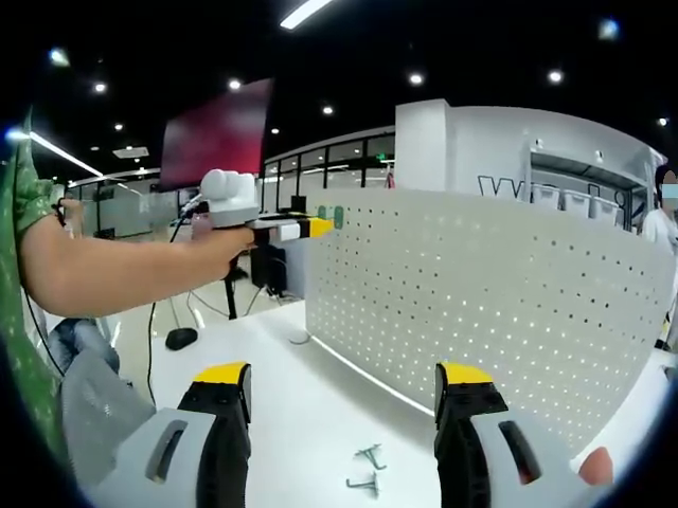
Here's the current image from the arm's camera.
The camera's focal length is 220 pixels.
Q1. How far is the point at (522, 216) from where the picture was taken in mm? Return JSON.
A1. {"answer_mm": 195}

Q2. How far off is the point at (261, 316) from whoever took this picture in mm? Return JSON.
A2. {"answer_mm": 649}

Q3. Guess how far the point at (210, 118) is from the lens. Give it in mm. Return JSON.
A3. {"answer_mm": 580}

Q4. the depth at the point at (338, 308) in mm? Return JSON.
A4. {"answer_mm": 465}

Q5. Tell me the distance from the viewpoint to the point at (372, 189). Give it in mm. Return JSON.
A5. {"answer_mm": 356}

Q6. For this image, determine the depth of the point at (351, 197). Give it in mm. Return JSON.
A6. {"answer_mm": 393}

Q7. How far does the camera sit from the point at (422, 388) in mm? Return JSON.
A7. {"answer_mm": 330}

